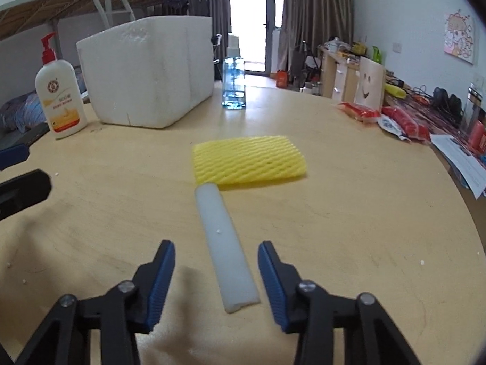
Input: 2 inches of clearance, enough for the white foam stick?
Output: Yes.
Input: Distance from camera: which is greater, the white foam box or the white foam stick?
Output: The white foam box.
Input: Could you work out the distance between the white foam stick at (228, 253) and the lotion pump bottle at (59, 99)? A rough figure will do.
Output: 14 inches.
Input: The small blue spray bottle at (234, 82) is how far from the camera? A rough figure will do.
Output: 12 inches.
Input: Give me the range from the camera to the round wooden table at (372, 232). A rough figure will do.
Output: 6 inches.
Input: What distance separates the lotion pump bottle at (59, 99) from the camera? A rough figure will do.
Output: 10 inches.
